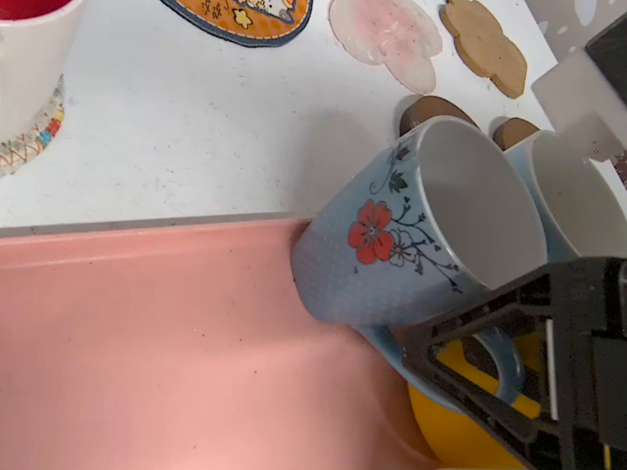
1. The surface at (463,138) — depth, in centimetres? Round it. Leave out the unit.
26
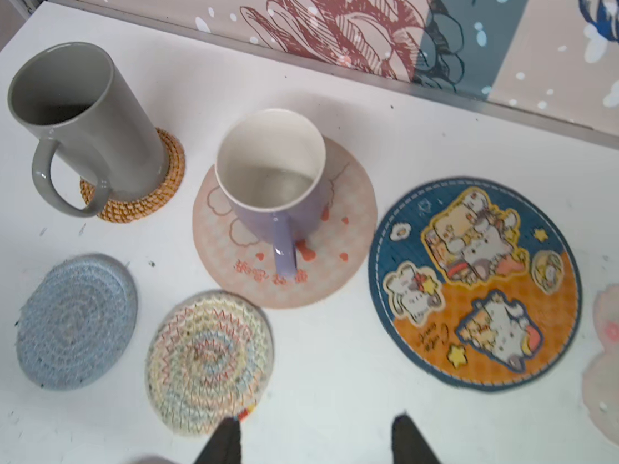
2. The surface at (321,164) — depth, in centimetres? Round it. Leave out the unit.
28
